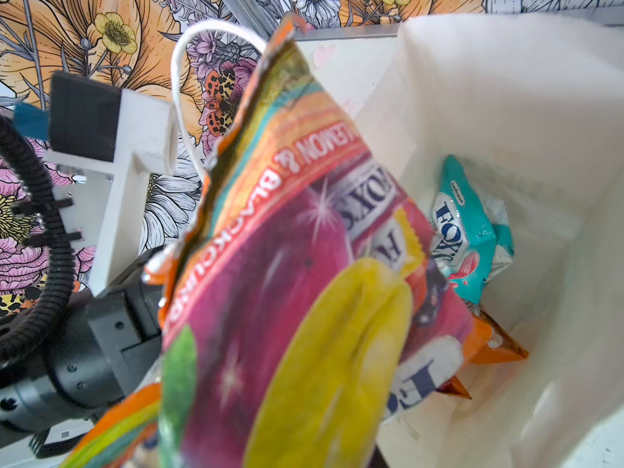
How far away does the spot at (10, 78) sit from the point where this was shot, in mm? About 407 millimeters.
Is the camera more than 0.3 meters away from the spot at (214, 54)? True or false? true
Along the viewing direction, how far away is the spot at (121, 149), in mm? Roughly 113 millimeters from the viewpoint.
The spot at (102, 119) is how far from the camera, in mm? 110 millimeters or so.
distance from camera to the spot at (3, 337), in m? Close to 0.104 meters.
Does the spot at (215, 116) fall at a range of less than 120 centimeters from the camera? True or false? true
